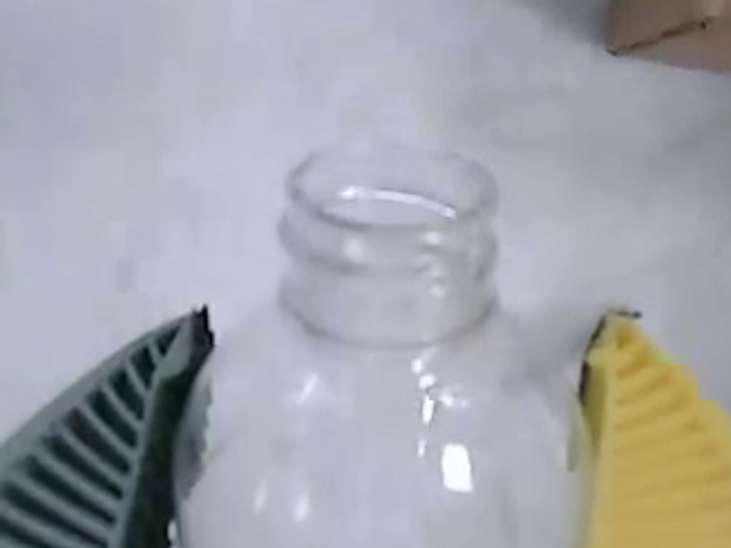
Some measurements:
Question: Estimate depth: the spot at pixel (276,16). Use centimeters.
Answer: Close to 22.0 cm.

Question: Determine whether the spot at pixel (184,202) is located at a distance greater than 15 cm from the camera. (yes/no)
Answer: yes

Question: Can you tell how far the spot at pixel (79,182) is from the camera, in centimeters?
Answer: Depth: 22.2 cm.

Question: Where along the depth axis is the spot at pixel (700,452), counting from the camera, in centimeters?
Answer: The spot at pixel (700,452) sits about 10.5 cm away.

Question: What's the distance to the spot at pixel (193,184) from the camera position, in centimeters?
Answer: Looks like 22.3 cm.

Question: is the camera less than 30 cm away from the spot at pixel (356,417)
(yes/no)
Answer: yes

